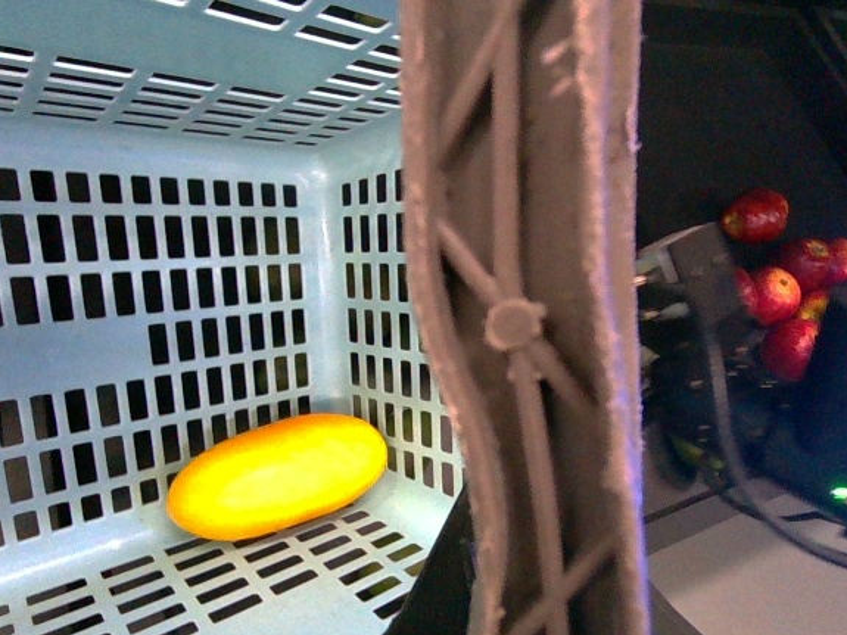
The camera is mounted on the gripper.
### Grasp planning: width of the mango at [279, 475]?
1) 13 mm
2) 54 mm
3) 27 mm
2

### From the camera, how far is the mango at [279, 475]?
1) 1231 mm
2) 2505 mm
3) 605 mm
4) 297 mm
4

